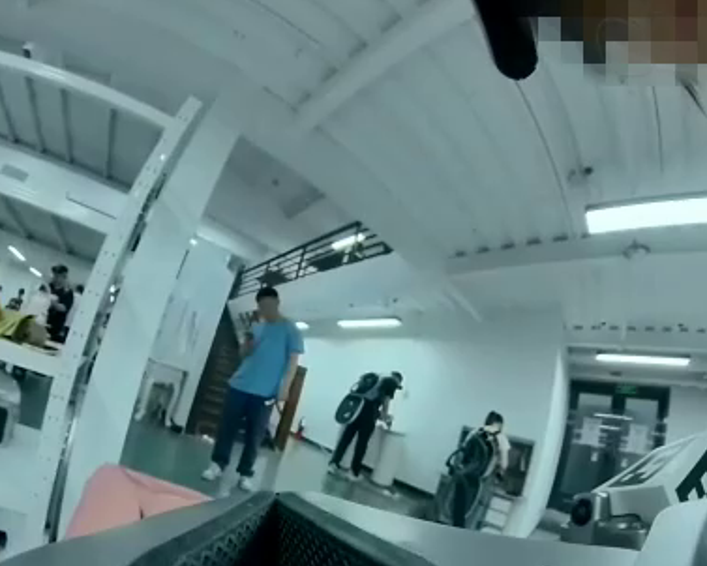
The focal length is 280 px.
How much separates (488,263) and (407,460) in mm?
2447

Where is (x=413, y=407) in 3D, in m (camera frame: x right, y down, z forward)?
(0.844, 1.577, 3.554)

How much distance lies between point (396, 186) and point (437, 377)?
7.992 ft

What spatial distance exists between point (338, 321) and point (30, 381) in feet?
14.985

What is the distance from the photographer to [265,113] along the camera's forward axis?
67.45 inches

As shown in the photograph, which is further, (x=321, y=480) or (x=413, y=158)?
(x=321, y=480)

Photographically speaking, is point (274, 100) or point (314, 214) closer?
point (274, 100)

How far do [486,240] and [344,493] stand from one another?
2746 millimetres

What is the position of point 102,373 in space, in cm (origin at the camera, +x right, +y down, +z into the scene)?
(-96.8, 31.4, 78.2)

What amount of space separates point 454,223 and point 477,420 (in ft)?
7.077

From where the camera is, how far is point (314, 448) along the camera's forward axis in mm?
3844

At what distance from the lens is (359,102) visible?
1721 millimetres

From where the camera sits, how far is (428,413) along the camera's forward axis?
3.408 metres

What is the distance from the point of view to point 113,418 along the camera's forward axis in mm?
779

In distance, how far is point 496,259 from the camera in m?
2.677

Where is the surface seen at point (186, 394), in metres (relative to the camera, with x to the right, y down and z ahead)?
(-1.818, 1.195, 2.586)

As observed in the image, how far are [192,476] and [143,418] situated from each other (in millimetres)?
1478

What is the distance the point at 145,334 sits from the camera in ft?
3.141

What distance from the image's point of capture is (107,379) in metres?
0.796

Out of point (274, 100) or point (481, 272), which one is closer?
point (274, 100)

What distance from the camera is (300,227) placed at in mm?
4772

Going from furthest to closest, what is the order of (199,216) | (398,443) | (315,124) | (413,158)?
(398,443)
(413,158)
(315,124)
(199,216)

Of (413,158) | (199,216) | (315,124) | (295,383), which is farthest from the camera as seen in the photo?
(295,383)
